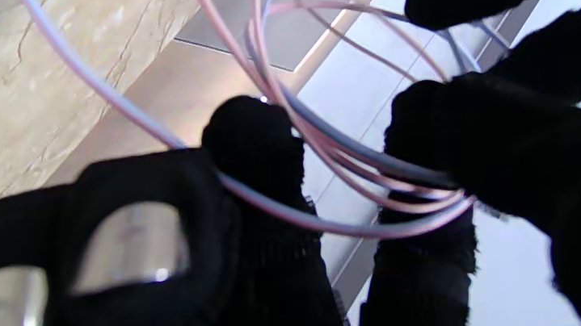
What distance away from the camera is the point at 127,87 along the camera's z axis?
0.403m

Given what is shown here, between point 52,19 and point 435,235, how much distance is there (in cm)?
23.0

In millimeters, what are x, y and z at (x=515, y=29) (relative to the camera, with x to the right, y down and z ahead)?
(281, -168, 543)

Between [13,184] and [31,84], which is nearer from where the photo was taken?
[31,84]

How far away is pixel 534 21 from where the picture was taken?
552 millimetres

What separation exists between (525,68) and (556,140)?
51 millimetres

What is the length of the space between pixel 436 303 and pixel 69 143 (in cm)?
35.5

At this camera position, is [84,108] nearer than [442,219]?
No

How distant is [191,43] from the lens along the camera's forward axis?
1.461ft

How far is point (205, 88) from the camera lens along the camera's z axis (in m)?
0.448

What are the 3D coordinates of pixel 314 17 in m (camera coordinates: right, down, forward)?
(0.027, -0.164, 0.484)

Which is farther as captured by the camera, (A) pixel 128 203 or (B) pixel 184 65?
(B) pixel 184 65

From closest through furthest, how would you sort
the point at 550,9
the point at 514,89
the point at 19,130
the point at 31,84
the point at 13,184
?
the point at 514,89 < the point at 31,84 < the point at 19,130 < the point at 13,184 < the point at 550,9

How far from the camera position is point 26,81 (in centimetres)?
25.5

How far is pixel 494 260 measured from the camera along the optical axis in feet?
1.631

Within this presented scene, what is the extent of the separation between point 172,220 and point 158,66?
0.408 metres

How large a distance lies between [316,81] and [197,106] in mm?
131

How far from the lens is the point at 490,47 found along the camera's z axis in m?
0.529

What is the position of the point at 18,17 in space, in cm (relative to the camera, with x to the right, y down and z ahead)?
(-13.6, -7.3, 21.1)

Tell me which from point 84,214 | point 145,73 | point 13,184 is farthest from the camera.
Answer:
point 145,73

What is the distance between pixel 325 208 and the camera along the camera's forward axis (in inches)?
18.40

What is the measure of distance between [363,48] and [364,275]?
24.8 cm

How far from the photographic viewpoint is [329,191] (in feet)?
1.543
